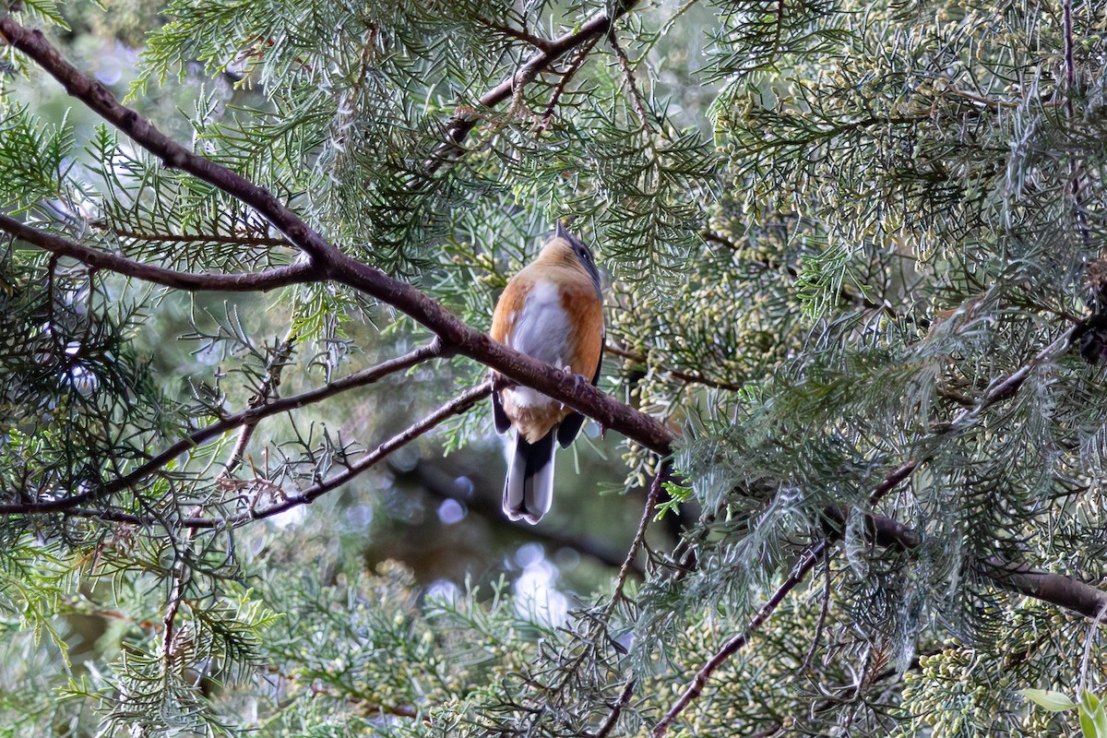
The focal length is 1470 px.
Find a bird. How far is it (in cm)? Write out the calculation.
Pixel: (557, 341)
Opposite edges: (521, 517), (564, 226)
Span in pixels = √((564 − 521)² + (517 − 226)²) = 294 px
Physical span ≈ 13.5 cm
Depth = focal length × physical span / span in pixels = 1470 × 13.5 / 294 = 67.5 cm
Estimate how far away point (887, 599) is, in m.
0.440
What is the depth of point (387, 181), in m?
0.502
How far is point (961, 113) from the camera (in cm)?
47.9
